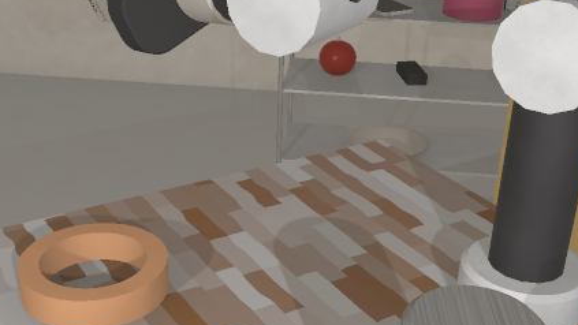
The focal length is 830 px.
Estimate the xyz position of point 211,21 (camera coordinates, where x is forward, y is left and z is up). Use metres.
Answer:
(0.587, 0.054, 0.099)

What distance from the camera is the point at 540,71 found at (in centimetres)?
49.5

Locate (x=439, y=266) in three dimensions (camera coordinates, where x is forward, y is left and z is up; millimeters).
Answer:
(642, -116, -81)

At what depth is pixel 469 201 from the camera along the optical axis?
29.28 inches

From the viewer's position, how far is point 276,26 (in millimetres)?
496

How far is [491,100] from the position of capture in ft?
5.305

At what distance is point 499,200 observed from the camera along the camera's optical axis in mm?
564

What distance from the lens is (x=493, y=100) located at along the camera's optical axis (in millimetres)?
1617

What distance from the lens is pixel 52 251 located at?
2.002 ft

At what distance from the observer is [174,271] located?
626mm

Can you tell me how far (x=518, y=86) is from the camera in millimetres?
506
